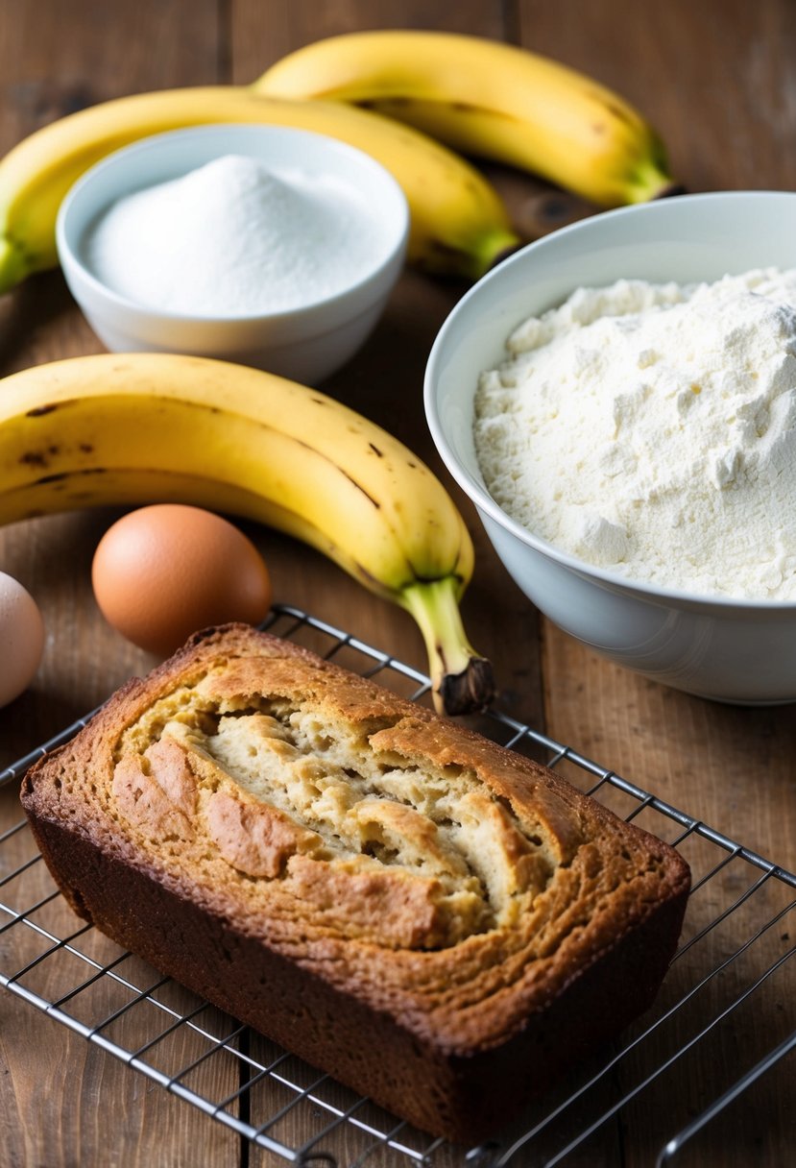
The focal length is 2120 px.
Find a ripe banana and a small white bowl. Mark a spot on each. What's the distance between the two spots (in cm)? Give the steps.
Ripe banana: pixel (487, 108), depth ≈ 85.2 cm
Small white bowl: pixel (238, 335), depth ≈ 71.4 cm
Gap in the image plane ≈ 14.0 cm
Depth gap = 85.2 - 71.4 = 13.8 cm
Straight-line distance = √(gap in the image plane² + depth gap²) = √(14.0² + 13.8²) = 19.7 cm
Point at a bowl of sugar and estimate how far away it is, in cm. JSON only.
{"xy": [234, 248], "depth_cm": 72.1}
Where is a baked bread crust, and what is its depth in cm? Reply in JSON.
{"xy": [358, 877], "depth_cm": 55.6}
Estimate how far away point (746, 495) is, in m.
0.608
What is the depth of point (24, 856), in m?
0.625
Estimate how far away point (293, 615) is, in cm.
67.8
